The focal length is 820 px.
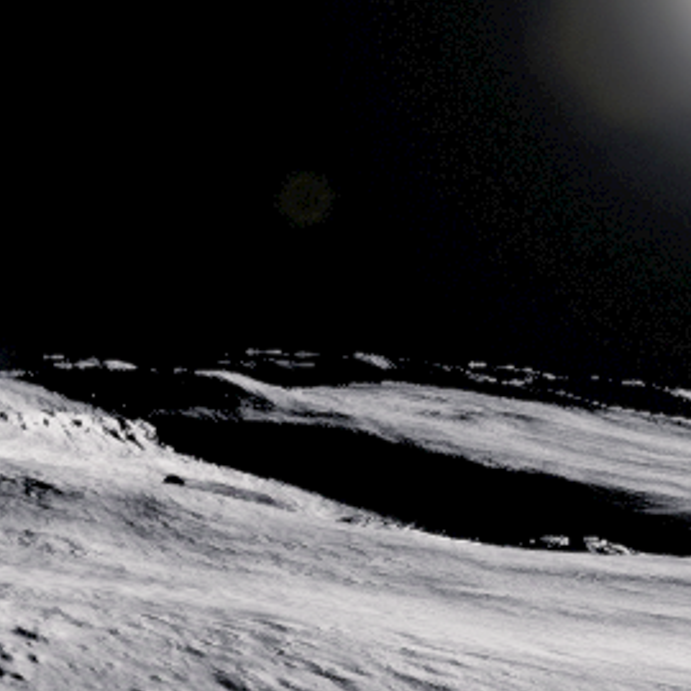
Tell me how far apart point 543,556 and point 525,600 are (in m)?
19.9

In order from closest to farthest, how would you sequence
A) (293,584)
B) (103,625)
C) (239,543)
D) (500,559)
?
1. (103,625)
2. (293,584)
3. (239,543)
4. (500,559)

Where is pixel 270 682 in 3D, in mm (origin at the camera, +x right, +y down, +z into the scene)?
(-1701, 6753, 17101)

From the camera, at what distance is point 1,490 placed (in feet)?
197

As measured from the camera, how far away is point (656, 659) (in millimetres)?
29993

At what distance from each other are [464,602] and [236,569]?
1224cm

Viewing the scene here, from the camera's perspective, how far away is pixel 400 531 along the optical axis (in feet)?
263

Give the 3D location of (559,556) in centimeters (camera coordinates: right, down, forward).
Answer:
(1447, 1534, 6644)

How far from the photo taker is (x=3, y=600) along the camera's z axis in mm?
20674

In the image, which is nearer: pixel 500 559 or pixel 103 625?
pixel 103 625

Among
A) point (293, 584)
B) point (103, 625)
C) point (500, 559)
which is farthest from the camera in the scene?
point (500, 559)

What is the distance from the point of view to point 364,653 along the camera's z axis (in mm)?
21380

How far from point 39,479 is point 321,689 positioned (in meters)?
55.1

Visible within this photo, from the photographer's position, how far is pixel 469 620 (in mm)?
35474

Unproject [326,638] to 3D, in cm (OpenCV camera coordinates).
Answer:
(-79, 779, 2290)

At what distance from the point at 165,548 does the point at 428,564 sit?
1655 centimetres

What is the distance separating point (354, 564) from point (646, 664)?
25.9m

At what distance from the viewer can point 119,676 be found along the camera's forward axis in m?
15.7

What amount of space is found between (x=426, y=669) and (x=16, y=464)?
61.8 m

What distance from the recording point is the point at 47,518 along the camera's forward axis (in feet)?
176

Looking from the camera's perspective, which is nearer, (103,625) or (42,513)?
(103,625)

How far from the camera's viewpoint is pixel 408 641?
2516 centimetres

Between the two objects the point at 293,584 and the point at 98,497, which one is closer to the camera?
the point at 293,584
